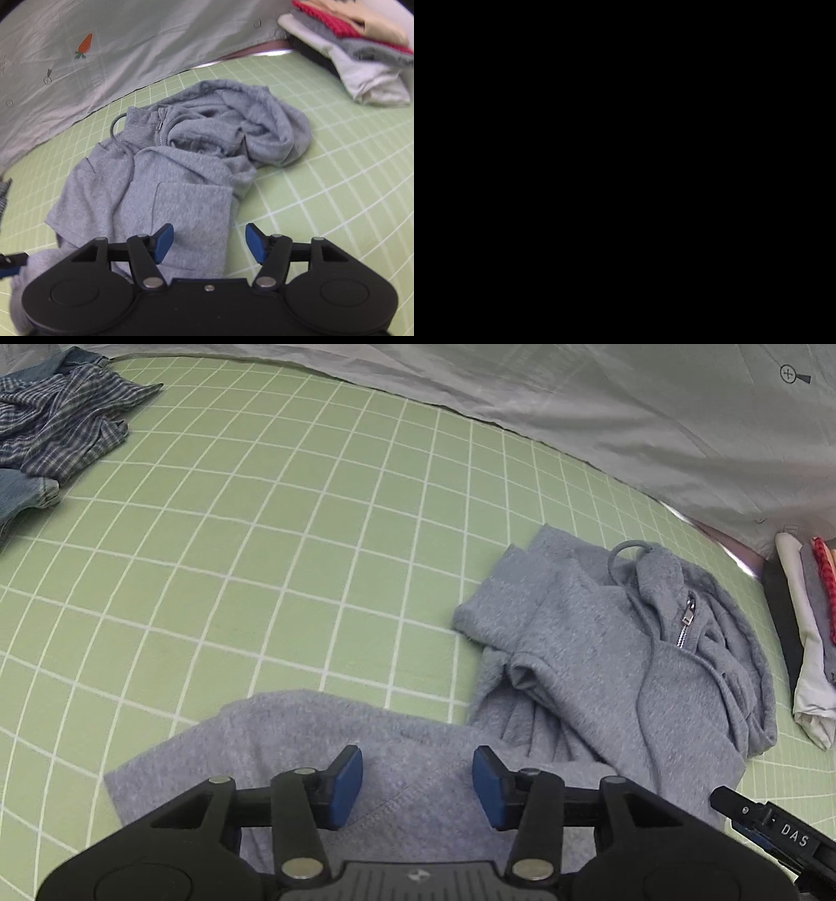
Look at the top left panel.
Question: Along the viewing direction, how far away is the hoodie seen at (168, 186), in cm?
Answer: 17.1 cm.

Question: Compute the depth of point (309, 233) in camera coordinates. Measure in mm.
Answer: 181 mm.

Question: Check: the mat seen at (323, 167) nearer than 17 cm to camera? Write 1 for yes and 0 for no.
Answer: 0

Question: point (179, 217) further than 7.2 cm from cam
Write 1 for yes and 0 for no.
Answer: 1

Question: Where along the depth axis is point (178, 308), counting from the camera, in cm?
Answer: 4.4 cm.

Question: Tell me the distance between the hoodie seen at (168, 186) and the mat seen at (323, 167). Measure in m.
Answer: 0.192 m.

